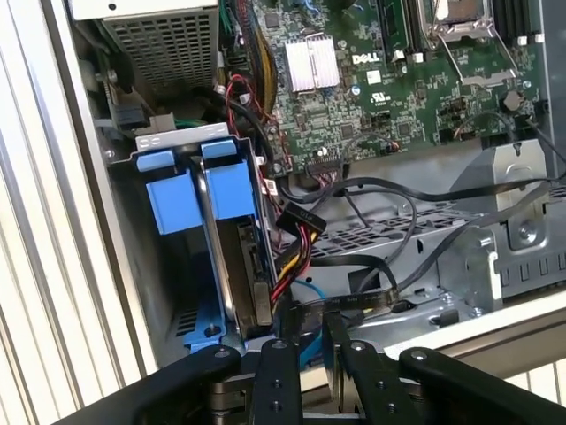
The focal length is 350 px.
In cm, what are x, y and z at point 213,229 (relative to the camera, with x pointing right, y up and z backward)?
(-3.6, -0.7, -18.2)

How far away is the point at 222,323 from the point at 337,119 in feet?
0.694

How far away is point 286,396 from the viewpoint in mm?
79

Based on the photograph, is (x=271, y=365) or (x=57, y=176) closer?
(x=271, y=365)

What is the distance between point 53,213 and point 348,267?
0.813 feet

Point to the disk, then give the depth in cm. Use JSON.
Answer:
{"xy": [247, 275], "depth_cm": 18.5}

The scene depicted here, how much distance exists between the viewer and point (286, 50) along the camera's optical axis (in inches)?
11.94

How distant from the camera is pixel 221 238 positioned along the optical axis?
0.182m

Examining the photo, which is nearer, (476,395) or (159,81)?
(476,395)

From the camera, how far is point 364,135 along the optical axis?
32.6 centimetres

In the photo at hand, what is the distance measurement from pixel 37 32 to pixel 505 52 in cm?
42.8

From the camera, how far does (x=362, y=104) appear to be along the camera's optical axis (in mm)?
330

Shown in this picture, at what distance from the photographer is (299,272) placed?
18.5 cm

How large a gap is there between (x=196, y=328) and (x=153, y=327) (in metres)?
0.036

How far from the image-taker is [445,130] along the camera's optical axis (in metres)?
0.348

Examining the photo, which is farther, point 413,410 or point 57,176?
point 57,176

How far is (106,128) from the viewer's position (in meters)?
0.164

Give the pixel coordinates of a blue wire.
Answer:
[315, 287]

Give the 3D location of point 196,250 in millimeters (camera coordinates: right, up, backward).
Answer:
(-76, -29, -312)
